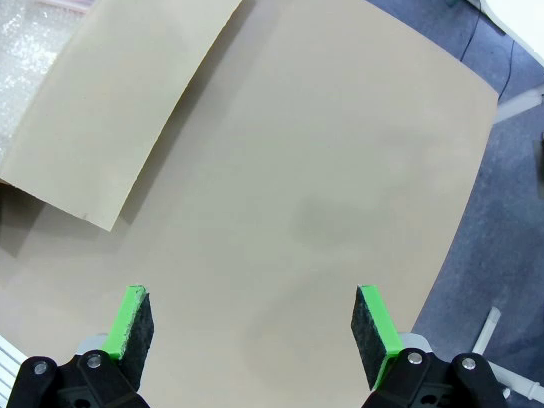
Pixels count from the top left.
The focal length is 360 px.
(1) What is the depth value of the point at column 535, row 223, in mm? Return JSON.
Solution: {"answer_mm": 1361}
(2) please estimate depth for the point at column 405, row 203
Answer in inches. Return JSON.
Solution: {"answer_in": 15.7}
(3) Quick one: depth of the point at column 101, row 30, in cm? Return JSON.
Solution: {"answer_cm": 29.0}
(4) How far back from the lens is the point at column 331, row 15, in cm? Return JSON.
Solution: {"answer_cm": 40.8}
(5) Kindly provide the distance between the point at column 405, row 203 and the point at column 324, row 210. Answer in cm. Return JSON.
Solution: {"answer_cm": 9.8}
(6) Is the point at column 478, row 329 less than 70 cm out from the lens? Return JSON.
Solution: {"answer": false}
